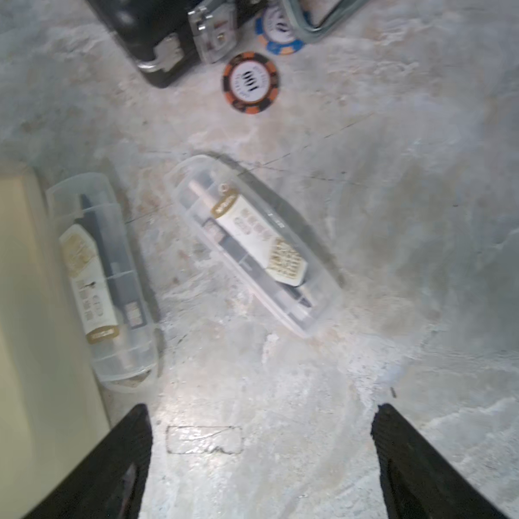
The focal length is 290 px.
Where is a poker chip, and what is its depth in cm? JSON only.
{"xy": [250, 74], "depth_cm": 20.9}
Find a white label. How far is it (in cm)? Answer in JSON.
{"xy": [88, 282], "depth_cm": 18.9}
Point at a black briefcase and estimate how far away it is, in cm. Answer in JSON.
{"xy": [169, 33], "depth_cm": 16.2}
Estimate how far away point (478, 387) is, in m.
0.215
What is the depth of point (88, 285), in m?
0.189
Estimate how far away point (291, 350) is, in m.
0.210
